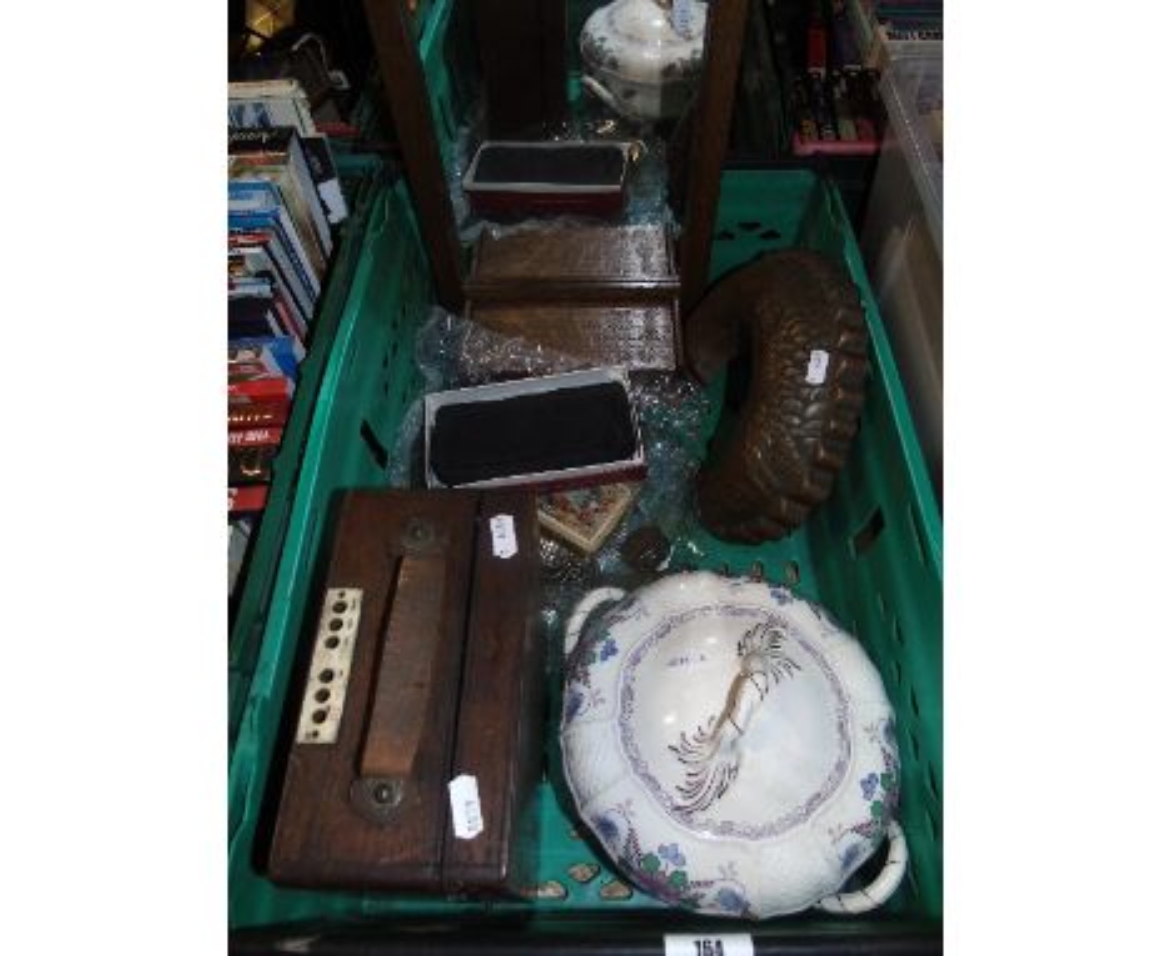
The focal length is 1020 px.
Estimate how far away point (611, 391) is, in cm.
98.1
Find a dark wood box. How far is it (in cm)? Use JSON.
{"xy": [419, 696], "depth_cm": 62.8}
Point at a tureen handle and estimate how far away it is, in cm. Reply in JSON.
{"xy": [879, 882], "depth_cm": 70.9}
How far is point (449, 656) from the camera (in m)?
0.66
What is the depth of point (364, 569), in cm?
68.8
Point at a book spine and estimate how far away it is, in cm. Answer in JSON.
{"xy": [311, 193], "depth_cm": 94.0}
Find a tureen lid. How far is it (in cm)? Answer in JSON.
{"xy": [729, 744], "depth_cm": 66.6}
